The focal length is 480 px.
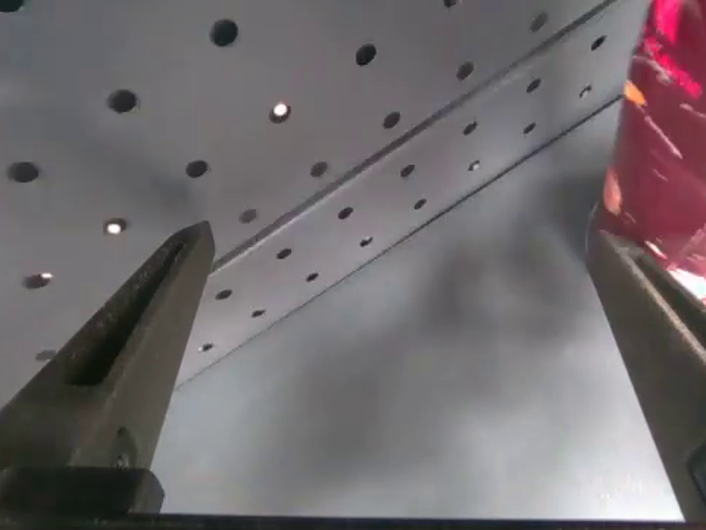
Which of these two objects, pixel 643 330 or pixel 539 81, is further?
pixel 539 81

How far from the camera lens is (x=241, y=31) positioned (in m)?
0.10

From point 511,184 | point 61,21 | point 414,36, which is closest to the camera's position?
point 61,21

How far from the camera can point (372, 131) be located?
14.4 cm

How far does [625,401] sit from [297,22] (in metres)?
0.15

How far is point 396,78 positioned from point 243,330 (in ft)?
0.35

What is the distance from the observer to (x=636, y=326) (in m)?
0.10

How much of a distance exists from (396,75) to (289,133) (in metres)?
0.03

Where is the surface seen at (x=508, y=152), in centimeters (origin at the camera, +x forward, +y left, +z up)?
(18.3, -5.9, 4.3)

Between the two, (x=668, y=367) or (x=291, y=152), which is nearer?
(x=668, y=367)

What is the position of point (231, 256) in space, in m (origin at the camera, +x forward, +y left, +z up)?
(0.154, 0.039, 0.003)

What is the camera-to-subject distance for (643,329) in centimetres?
10.0

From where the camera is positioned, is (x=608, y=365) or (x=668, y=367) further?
(x=608, y=365)

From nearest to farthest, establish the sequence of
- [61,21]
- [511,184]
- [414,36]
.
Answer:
[61,21] → [414,36] → [511,184]

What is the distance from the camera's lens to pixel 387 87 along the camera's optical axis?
0.438ft

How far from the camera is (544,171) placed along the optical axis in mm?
185

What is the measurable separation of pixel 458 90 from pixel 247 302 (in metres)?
0.10

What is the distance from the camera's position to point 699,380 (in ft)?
0.27

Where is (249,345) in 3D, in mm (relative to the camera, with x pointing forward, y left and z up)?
(190, 41, -32)

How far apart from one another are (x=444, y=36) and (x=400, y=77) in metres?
0.02

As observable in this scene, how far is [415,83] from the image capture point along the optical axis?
13.7 cm

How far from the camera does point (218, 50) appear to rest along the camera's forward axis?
10.4 centimetres
